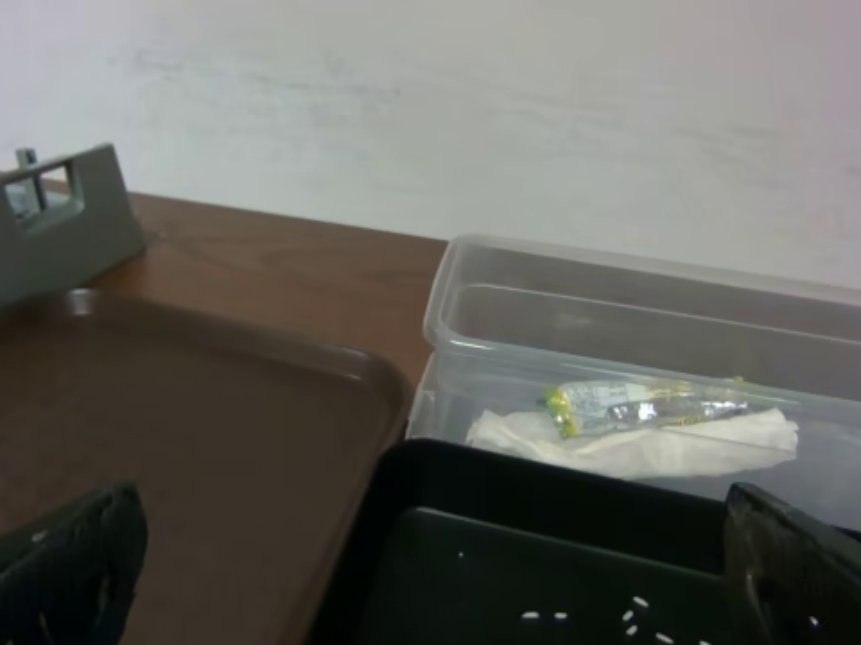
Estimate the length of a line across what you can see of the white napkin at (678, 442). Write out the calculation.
Physical size ≈ 19.4 cm
Opposite edges: (470, 444), (797, 442)
Size in the image = √((797 - 470)² + (444 - 442)²) = 327 px
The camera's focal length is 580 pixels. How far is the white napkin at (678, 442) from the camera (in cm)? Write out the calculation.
Depth = focal length × physical size / size in the image = 580 × 19.4 / 327 = 34.4 cm
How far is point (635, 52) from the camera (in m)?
0.51
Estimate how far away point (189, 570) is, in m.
0.27
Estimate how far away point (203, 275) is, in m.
0.51
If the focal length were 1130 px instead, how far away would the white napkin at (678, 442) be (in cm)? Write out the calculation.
Depth = focal length × physical size / size in the image = 1130 × 19.4 / 327 = 67.0 cm
